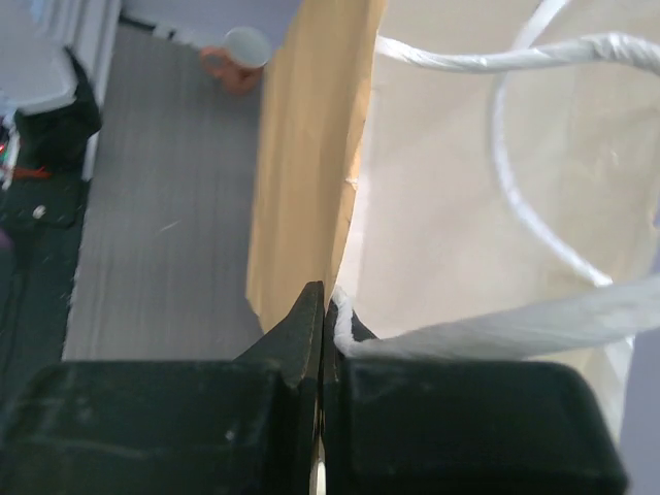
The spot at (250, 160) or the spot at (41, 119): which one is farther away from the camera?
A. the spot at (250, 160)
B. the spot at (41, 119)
A
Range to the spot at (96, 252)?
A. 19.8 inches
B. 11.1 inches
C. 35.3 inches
A
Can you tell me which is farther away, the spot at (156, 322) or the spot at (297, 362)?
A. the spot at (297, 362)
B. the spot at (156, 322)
B
